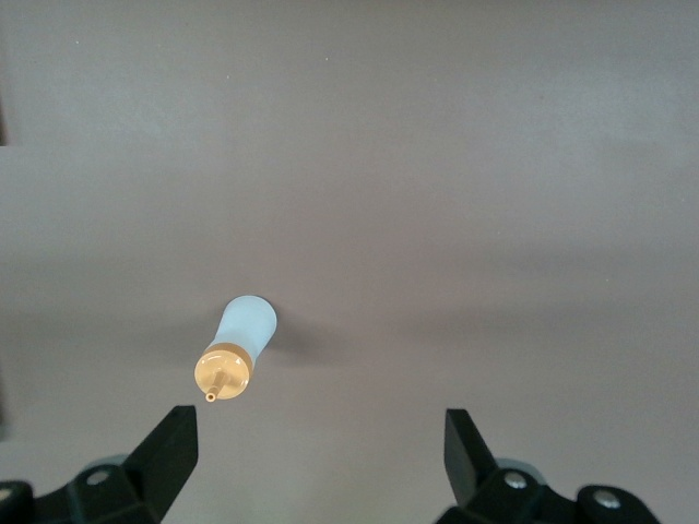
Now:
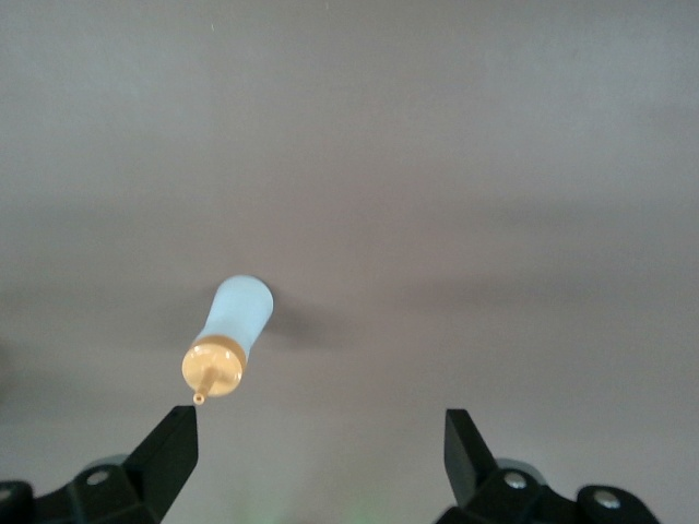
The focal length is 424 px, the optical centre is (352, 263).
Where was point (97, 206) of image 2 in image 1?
[119, 232]
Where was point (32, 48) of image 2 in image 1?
[72, 95]
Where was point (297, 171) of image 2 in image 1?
[300, 200]
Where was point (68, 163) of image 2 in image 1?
[95, 193]
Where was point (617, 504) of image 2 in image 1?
on the gripper
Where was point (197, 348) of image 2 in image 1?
[208, 355]
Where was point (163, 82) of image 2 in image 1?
[183, 123]
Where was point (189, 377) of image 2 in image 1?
[200, 380]
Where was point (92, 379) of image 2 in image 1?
[104, 395]
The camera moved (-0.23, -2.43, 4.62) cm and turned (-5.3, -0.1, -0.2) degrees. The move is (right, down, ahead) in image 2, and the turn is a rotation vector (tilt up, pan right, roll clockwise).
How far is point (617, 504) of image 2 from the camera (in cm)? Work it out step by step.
Match in image 1: it moves with the camera, so can't triangulate
Estimated depth ≈ 9.2 cm
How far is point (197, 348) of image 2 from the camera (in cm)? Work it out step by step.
Match in image 1: (208, 355)
Lens distortion: small
Corrected for the turn = (208, 355) rotated by (5.3, 0.1, 0.2) degrees = (211, 314)
Shift in y = 314 − 348 = -34 px
Pixels from centre = 314 − 263 = 51 px
Depth = (focal length × move down − pixels from centre × move ahead) ÷ shift = (424 × (-2.43) − 51 × 4.62) ÷ (-34) = (-1030.32 − 235.62) ÷ (-34) = -1265.94 ÷ (-34) = 37.2 cm
